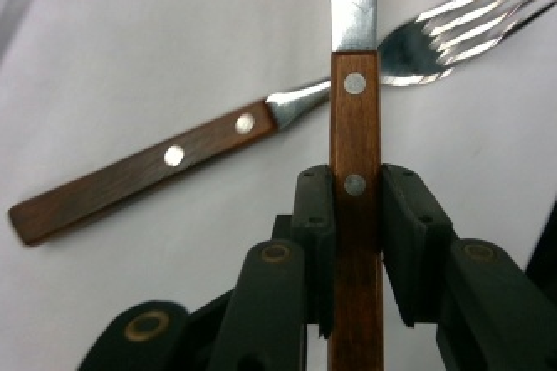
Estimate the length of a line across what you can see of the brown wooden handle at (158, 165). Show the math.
Actual size ≈ 9.8 cm
Edge pixels: (15, 229), (271, 115)
Size in the image = sqrt((271 - 15)^2 + (229 - 115)^2) = 280 px
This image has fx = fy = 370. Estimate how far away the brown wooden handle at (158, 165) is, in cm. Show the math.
Depth = focal length * actual size / size in the image = 370 * 9.8 / 280 = 13.0 cm
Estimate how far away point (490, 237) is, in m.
0.14
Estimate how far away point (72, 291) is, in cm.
13.2
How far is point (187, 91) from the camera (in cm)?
13.6
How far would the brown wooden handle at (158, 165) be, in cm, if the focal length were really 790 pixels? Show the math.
Depth = focal length * actual size / size in the image = 790 * 9.8 / 280 = 27.7 cm
